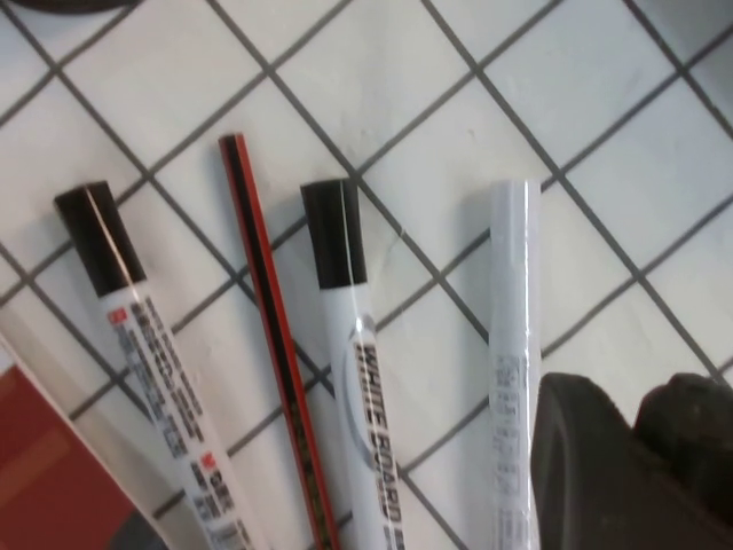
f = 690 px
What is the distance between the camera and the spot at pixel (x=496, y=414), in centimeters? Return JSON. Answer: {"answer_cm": 21.0}
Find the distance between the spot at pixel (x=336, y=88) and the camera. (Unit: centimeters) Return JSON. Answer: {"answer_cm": 20.7}
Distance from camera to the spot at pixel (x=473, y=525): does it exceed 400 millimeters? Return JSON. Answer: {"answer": false}
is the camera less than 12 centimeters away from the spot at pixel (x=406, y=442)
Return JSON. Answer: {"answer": false}
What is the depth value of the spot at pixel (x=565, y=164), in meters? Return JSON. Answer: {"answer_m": 0.209}
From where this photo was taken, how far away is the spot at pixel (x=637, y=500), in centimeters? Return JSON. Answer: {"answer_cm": 7.4}
